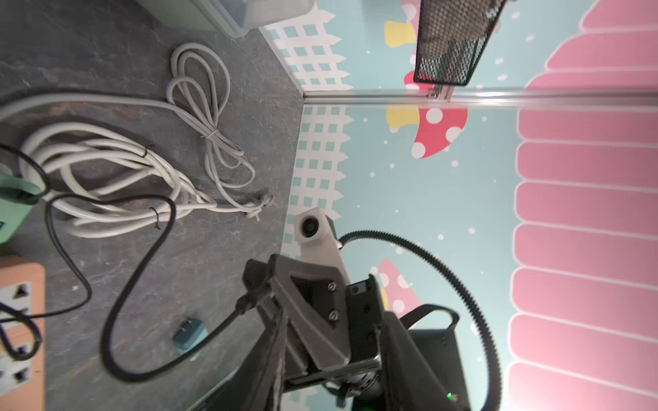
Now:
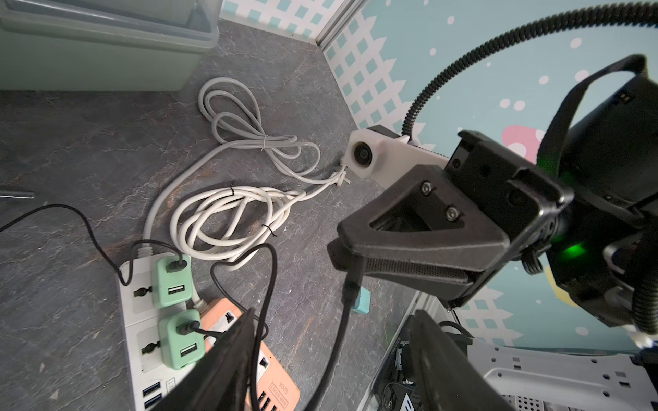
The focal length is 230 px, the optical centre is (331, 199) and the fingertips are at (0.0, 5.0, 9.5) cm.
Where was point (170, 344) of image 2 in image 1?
out of view
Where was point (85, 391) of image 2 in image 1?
out of view
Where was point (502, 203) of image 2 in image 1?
[362, 334]
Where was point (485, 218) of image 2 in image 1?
[347, 335]
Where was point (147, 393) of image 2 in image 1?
out of view
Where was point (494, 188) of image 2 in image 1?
[364, 322]
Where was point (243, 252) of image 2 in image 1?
[104, 223]
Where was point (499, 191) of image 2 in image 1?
[365, 326]
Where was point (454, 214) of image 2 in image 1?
[334, 317]
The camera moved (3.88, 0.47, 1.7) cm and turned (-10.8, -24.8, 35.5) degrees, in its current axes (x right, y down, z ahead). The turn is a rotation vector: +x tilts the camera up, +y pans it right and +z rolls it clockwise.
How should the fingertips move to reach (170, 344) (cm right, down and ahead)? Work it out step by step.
Same point in image 1: out of view, so can't triangulate
Depth ≈ 19.1 cm
Right of the camera ≈ -13.4 cm
Down from the camera ≈ 11.3 cm
From the fingertips = (right, down, depth) − fingertips = (-13.4, 11.3, 19.1) − (0.0, 5.0, 9.5) = (-13.4, 6.3, 9.6) cm
Would closing now pinch that exact spot? no
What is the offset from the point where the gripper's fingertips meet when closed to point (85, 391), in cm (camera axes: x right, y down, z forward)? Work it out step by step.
Same point in image 1: out of view, so can't triangulate
Depth ≈ 19.9 cm
Right of the camera ≈ -21.4 cm
Down from the camera ≈ 15.6 cm
From the fingertips = (right, down, depth) − fingertips = (-21.4, 15.6, 19.9) − (0.0, 5.0, 9.5) = (-21.4, 10.6, 10.4) cm
Would closing now pinch that exact spot? no
